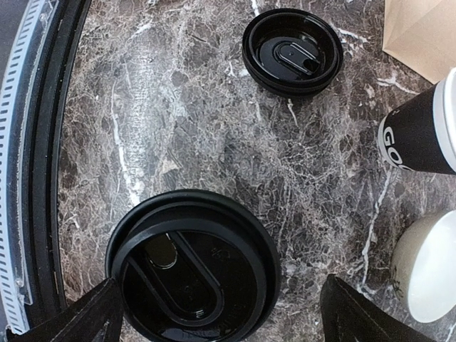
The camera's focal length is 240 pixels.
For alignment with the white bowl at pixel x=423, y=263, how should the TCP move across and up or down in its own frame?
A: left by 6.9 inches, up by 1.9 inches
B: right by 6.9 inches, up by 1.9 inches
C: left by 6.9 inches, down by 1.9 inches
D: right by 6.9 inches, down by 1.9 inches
D
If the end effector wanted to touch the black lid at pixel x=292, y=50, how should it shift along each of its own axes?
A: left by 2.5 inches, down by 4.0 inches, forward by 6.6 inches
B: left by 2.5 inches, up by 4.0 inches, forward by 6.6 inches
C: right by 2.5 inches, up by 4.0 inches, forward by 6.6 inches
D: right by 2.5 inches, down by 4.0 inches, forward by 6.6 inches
C
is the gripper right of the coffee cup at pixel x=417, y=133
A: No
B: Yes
A
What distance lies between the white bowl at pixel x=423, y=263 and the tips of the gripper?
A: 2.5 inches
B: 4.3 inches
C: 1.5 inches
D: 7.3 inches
D
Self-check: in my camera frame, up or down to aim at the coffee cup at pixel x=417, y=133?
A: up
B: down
A
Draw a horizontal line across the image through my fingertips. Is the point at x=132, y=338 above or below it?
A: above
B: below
B
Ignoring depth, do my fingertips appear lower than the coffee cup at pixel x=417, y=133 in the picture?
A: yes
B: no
A
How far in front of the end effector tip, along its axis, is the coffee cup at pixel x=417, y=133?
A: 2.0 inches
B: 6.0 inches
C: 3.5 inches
C
